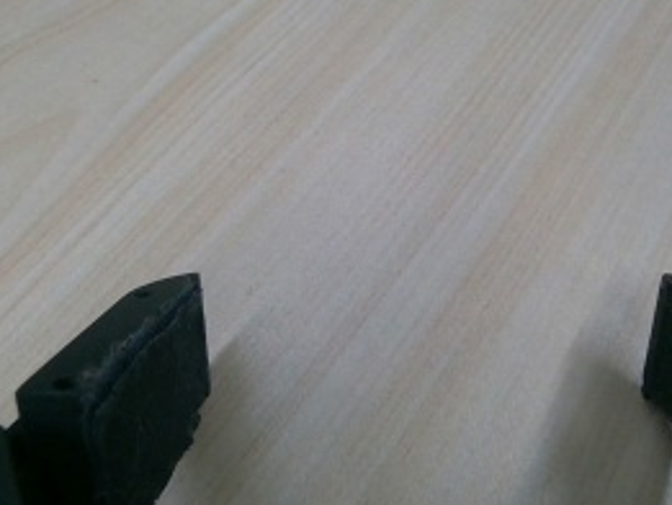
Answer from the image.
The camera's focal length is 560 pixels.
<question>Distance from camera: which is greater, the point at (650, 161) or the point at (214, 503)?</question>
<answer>the point at (650, 161)</answer>
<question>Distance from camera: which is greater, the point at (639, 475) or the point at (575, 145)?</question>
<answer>the point at (575, 145)</answer>
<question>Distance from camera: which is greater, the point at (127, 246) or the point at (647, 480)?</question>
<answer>the point at (127, 246)</answer>
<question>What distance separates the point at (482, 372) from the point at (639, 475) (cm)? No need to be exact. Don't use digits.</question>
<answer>three centimetres</answer>
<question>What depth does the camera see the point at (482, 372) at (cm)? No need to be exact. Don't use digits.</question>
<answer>ten centimetres</answer>
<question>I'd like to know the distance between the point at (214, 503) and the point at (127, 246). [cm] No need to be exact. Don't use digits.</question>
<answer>six centimetres</answer>
